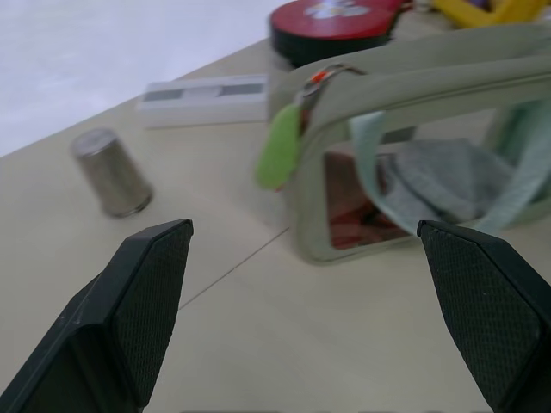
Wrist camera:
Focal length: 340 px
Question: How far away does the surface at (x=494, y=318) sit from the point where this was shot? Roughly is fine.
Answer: 0.07 m

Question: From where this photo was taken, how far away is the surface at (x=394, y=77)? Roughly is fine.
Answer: 0.22 m

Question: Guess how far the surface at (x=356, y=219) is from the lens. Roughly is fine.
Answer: 0.29 m

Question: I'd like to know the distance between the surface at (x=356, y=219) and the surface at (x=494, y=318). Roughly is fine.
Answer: 0.22 m

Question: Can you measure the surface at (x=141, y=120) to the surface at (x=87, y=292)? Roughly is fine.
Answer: 0.46 m

